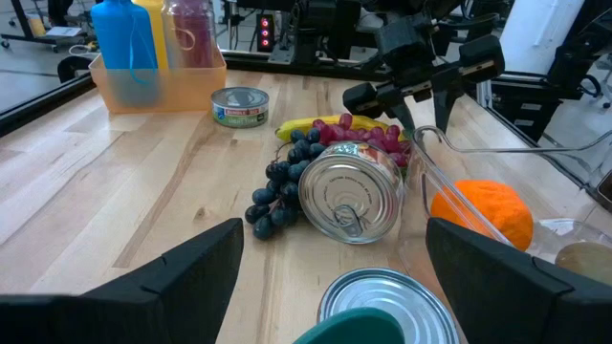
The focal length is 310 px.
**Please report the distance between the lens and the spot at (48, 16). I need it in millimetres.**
3497 millimetres, roughly.

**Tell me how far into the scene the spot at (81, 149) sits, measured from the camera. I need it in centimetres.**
Looks like 37.2 centimetres.

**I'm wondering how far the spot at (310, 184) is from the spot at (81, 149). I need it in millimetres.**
Around 303 millimetres.

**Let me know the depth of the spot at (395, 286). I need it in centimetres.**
That's 20.2 centimetres.

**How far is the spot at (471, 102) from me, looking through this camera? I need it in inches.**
Close to 26.1 inches.

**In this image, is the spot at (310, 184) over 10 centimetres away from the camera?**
Yep

